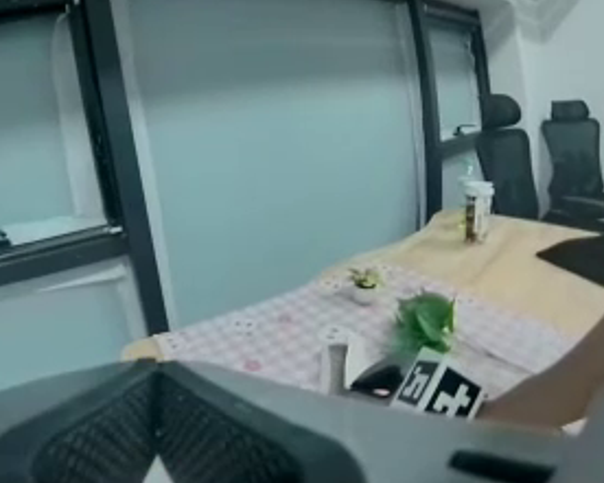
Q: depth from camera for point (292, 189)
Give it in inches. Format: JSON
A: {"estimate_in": 54.9}
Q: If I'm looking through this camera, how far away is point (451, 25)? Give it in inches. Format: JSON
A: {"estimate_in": 82.3}
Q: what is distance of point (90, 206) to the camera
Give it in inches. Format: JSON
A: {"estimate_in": 34.2}
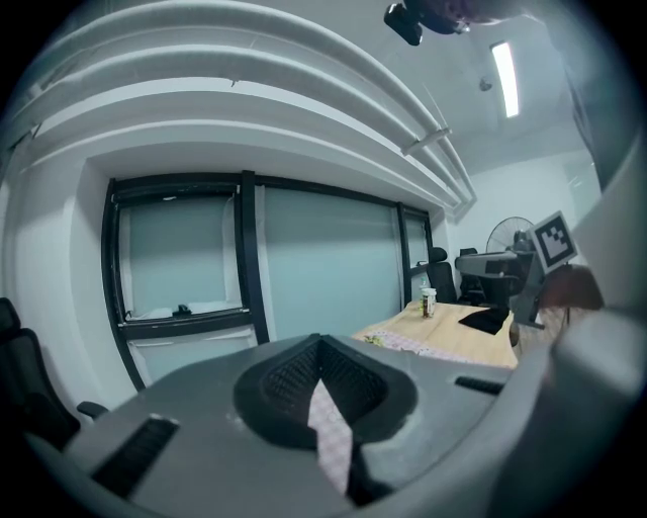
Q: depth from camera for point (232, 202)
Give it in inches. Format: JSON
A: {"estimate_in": 32.6}
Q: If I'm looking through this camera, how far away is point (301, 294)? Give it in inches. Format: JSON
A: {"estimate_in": 42.9}
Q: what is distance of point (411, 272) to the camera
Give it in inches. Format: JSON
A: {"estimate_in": 73.6}
